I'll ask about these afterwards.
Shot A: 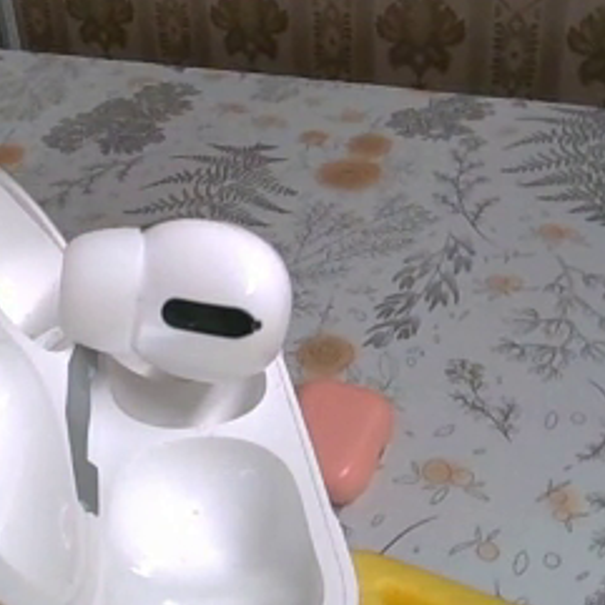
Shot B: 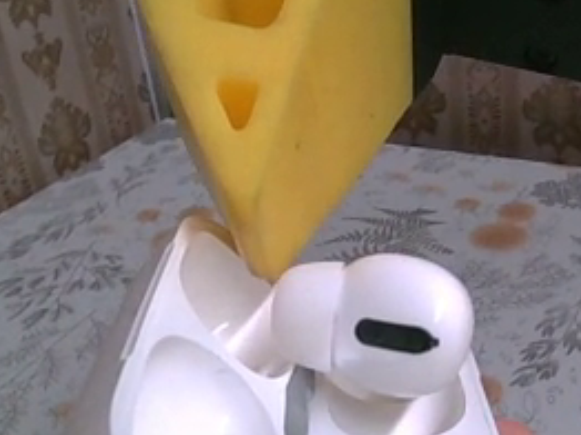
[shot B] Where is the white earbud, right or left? right
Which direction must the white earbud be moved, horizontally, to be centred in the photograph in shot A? right
